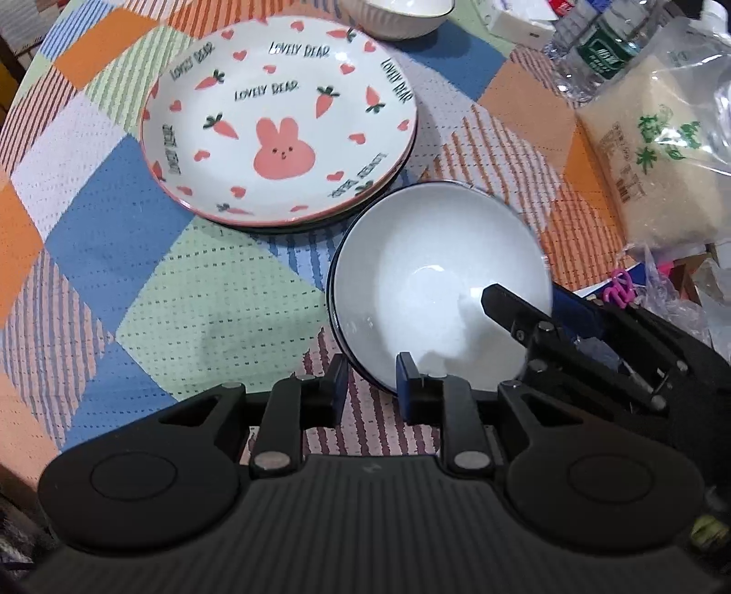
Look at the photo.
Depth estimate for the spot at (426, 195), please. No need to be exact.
About 18 cm.
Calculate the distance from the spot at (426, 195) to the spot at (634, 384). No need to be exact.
About 14 cm.
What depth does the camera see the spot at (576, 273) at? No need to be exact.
About 29 cm.
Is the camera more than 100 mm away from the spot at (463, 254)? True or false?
True.
